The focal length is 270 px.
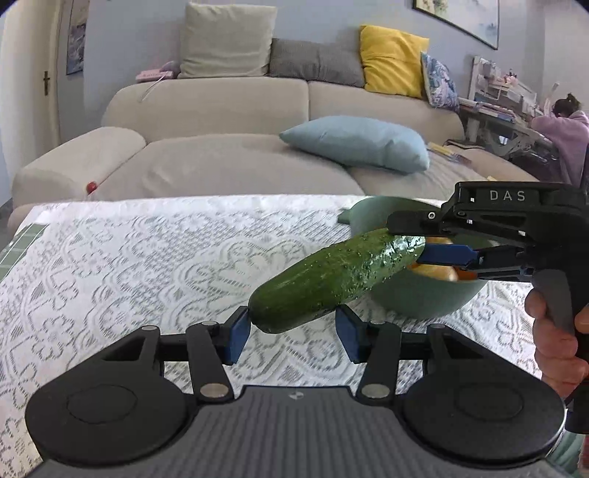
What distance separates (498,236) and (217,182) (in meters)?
0.574

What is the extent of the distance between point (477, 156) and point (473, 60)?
0.901 m

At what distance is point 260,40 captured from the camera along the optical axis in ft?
3.421

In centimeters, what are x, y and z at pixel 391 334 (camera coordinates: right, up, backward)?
(3.5, -3.2, -9.2)

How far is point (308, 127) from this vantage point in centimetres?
77.8

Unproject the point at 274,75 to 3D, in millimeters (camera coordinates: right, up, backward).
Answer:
(-103, 816, -1134)

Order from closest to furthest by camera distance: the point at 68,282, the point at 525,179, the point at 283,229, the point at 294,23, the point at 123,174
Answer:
the point at 68,282, the point at 283,229, the point at 123,174, the point at 525,179, the point at 294,23

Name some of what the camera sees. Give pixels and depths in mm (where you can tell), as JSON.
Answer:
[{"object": "beige sofa", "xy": [220, 161], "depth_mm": 692}, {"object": "green cucumber", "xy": [339, 276], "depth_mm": 146}, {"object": "lace tablecloth", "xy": [147, 265]}, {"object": "green bowl", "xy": [416, 301], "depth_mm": 255}, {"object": "light blue cushion", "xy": [361, 143], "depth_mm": 739}]

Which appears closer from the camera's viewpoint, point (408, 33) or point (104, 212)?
point (104, 212)

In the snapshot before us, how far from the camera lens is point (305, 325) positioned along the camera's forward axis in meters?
0.276

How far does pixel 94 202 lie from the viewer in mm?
482

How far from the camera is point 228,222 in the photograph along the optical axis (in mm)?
445

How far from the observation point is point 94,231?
1.273ft

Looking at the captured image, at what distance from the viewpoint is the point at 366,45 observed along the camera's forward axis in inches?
44.99

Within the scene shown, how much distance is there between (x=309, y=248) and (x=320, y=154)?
0.490 m

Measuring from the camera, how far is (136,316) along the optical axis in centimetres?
25.9

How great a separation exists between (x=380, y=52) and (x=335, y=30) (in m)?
0.269
